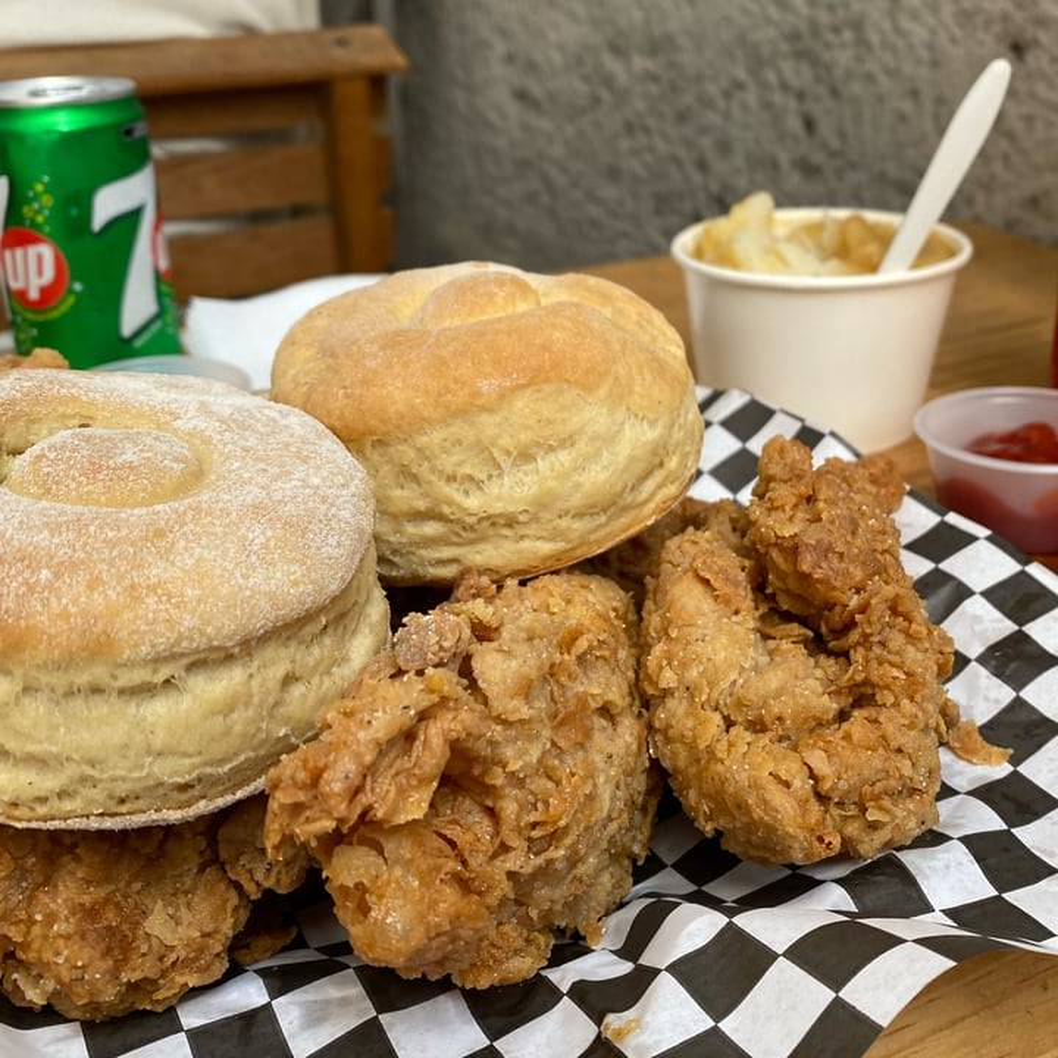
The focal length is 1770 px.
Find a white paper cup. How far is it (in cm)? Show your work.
Pixel: (822, 335)
Opposite edges: (689, 312), (933, 350)
Span in the image = √((933 − 689)² + (350 − 312)²) = 247 px
Real span ≈ 7.4 cm
Distance = focal length × real span / span in the image = 1770 × 7.4 / 247 = 53.0 cm
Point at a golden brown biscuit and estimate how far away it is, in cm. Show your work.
Pixel: (498, 413)
Opposite edges: (272, 372), (698, 451)
Span in the image = √((698 − 272)² + (451 − 372)²) = 433 px
Real span ≈ 9.7 cm
Distance = focal length × real span / span in the image = 1770 × 9.7 / 433 = 39.7 cm
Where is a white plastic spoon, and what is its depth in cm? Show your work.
Pixel: (949, 163)
Opposite edges: (891, 271), (1005, 60)
Span in the image = √((1005 − 891)² + (271 − 60)²) = 240 px
Real span ≈ 7.1 cm
Distance = focal length × real span / span in the image = 1770 × 7.1 / 240 = 52.4 cm
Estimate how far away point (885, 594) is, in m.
0.393
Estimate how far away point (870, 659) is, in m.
0.388
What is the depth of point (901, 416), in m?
0.544
